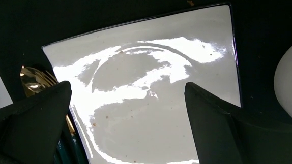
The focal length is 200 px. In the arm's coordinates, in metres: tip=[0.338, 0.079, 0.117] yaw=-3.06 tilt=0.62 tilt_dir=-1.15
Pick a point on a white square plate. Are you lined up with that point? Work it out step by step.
White square plate: pixel (145, 108)
Spot straight below the gripper: (147, 56)
Gap right in the image: about -0.002 m
Gap up in the image: about -0.069 m
Image right, in the arm's axes = (cos(yaw), sin(yaw)) = (cos(-3.06), sin(-3.06)) = (-0.997, -0.082)
Image up, in the arm's axes = (-sin(yaw), cos(yaw)) = (0.082, -0.997)
Move = gap right * image right + gap up * image up = -0.002 * (-0.997, -0.082) + (-0.069) * (0.082, -0.997) = (-0.004, 0.069) m
New position = tip + move = (0.338, 0.079) + (-0.004, 0.069) = (0.334, 0.148) m
Distance to move = sqrt((-0.004)^2 + 0.069^2) = 0.069 m
Lined up (within 0.02 m)? 0.069 >= 0.02, so no
